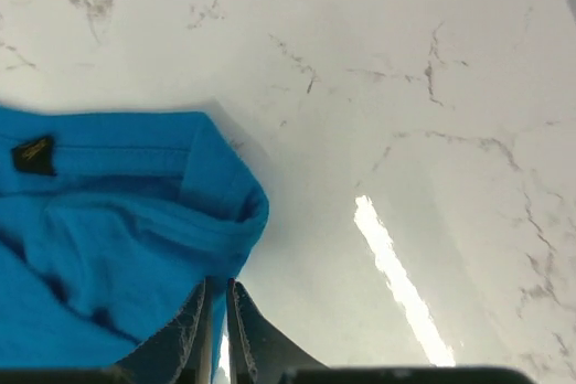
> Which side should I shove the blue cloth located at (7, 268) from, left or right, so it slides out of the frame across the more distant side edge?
Left.
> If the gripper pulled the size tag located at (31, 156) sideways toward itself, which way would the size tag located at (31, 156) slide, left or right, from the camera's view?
Right.
